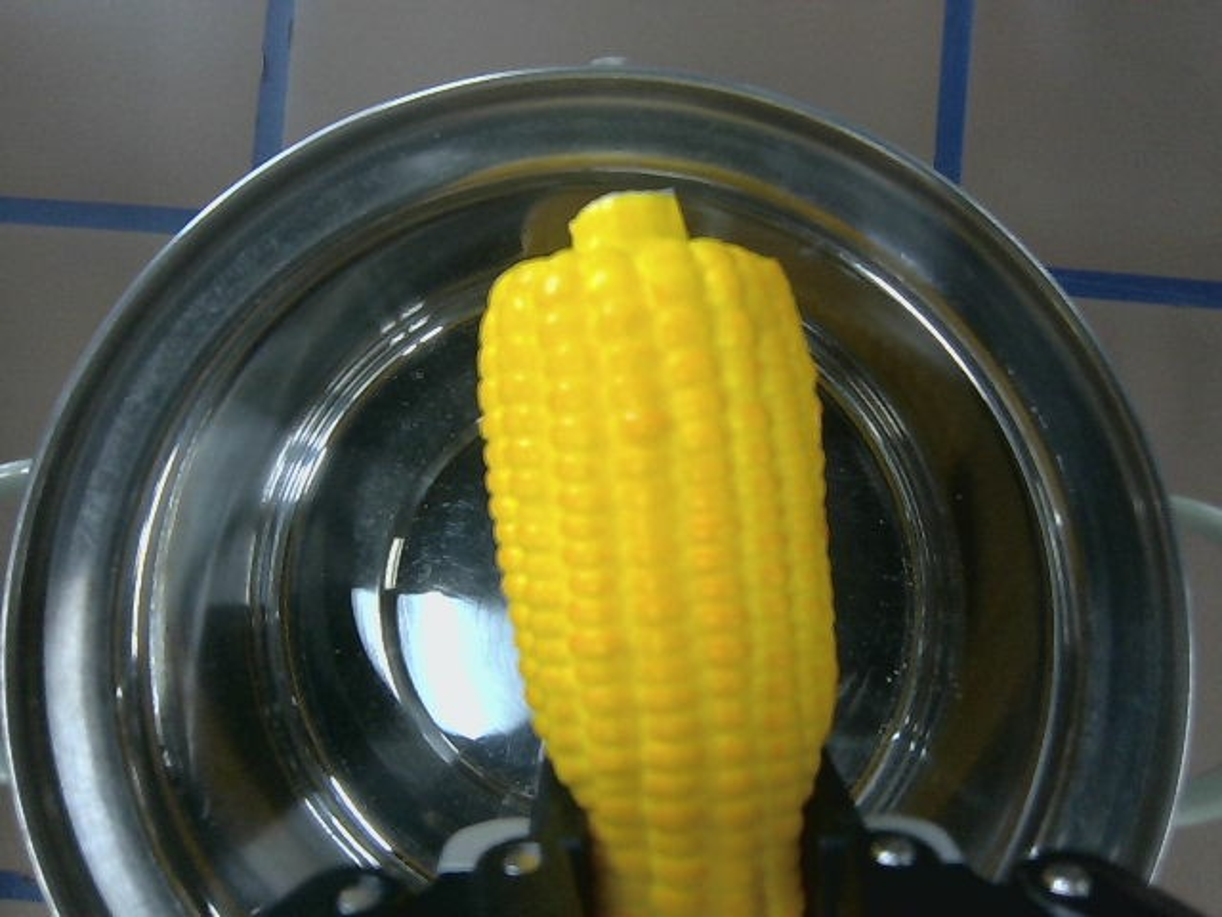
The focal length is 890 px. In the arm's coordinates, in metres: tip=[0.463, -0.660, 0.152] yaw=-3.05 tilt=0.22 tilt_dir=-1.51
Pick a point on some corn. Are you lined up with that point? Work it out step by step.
Corn: pixel (652, 405)
Spot straight below the gripper: (680, 781)
Offset right in the picture ~ -0.005 m
Offset up in the picture ~ 0.063 m
Picture right, in the arm's axes = (cos(yaw), sin(yaw)) = (cos(-3.05), sin(-3.05)) = (-0.996, -0.091)
Picture up, in the arm's axes = (-sin(yaw), cos(yaw)) = (0.091, -0.996)
Move = offset right * picture right + offset up * picture up = -0.005 * (-0.996, -0.091) + 0.063 * (0.091, -0.996) = (0.011, -0.062) m
New position = tip + move = (0.463, -0.660) + (0.011, -0.062) = (0.474, -0.722) m
Length of the move = sqrt(0.011**2 + (-0.062)**2) = 0.063 m
Lined up (within 0.02 m)? 0.063 >= 0.02, so no
